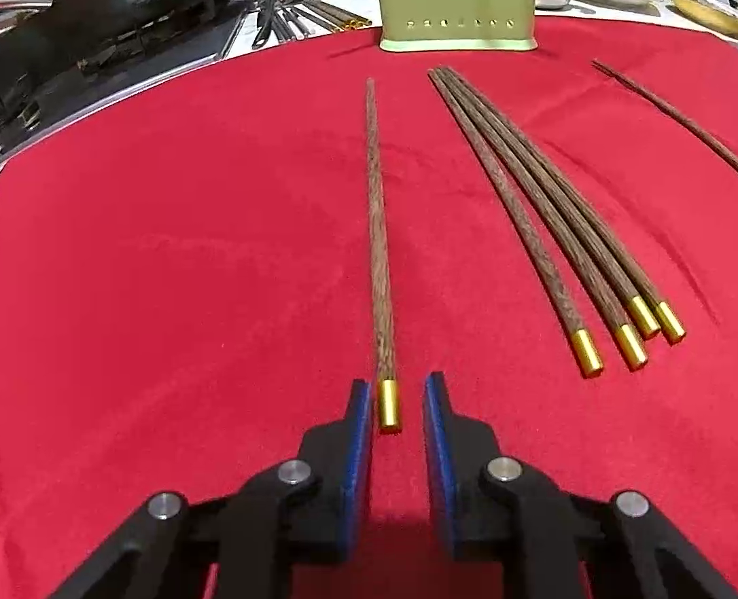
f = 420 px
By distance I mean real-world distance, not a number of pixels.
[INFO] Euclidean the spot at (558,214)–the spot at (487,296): 2.3 inches
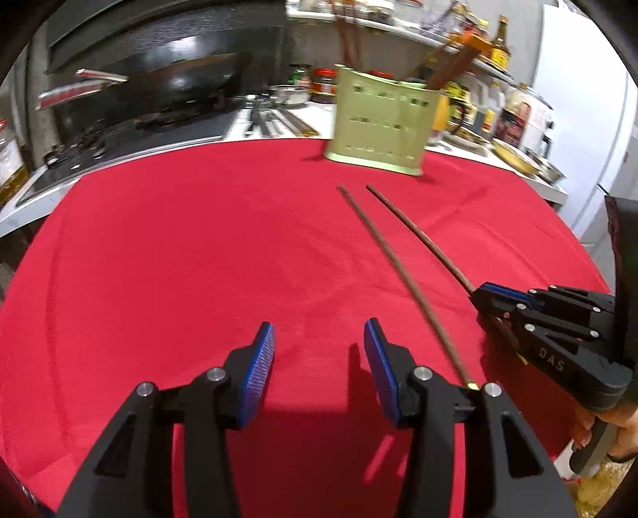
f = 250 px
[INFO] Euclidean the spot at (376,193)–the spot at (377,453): 9.9 inches
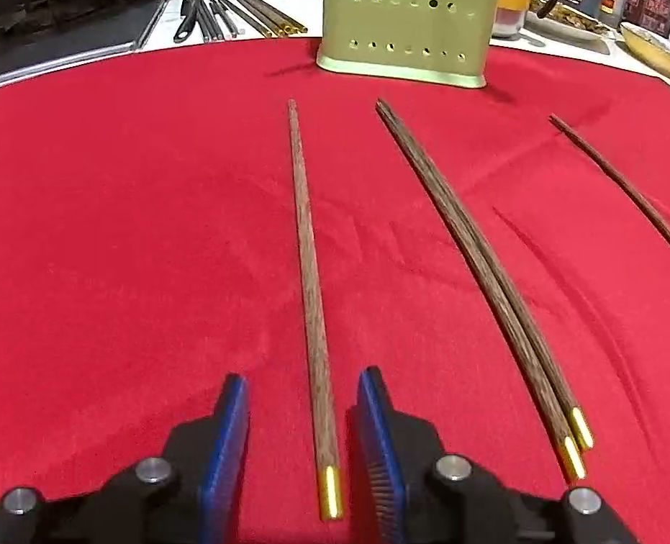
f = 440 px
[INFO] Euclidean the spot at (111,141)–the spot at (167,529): 10.0 inches
